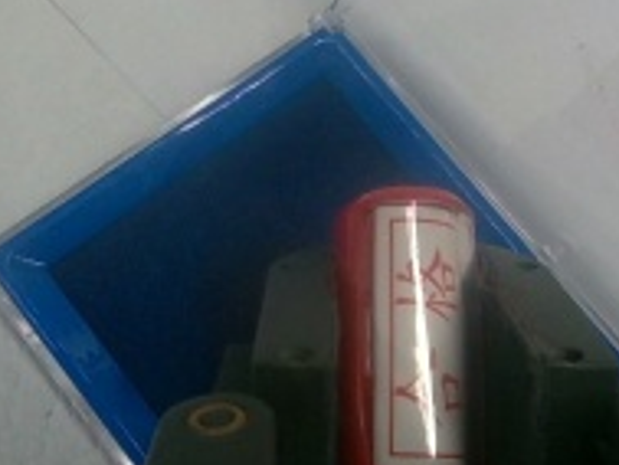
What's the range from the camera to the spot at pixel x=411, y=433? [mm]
84
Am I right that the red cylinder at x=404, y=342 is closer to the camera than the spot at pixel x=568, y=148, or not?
Yes
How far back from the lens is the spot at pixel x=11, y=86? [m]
0.158
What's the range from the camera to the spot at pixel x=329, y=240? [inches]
5.5
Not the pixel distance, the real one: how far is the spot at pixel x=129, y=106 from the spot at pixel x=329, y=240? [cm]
5.6
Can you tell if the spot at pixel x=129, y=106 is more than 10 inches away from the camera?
No
